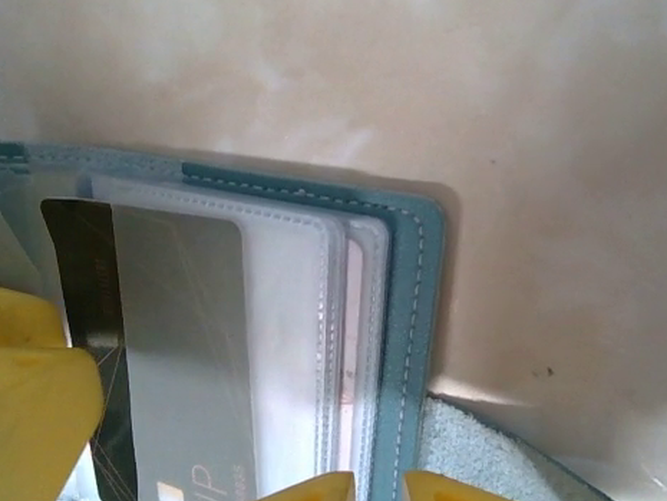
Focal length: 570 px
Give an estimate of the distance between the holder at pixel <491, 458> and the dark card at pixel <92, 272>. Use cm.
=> 9.6 cm.
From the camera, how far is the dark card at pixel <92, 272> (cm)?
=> 13.0 cm.
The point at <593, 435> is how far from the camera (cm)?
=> 10.1 cm.
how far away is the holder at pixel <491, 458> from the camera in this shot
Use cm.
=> 10.9 cm.
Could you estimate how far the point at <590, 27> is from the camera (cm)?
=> 8.5 cm.
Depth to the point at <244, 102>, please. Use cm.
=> 11.6 cm.
